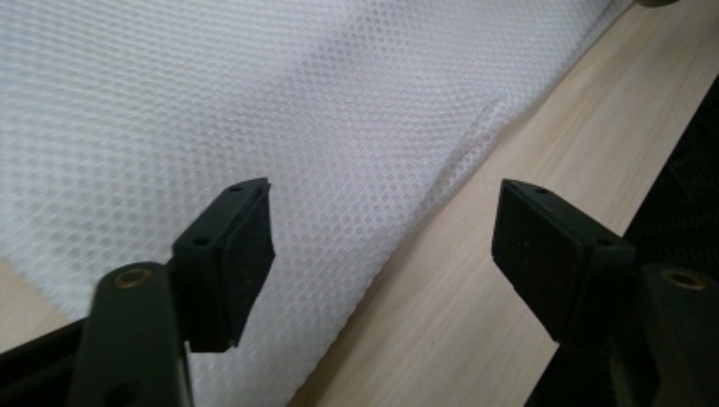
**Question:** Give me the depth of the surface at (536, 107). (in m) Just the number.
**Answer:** 0.178

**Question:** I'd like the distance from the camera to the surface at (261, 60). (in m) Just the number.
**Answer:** 0.163

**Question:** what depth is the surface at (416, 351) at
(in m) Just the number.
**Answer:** 0.148

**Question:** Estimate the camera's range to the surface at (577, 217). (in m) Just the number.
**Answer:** 0.082

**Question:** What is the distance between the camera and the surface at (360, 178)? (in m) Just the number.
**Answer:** 0.157

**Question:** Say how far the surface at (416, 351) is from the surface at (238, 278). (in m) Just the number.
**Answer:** 0.095

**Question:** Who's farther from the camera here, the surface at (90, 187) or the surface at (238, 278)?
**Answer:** surface at (90, 187)

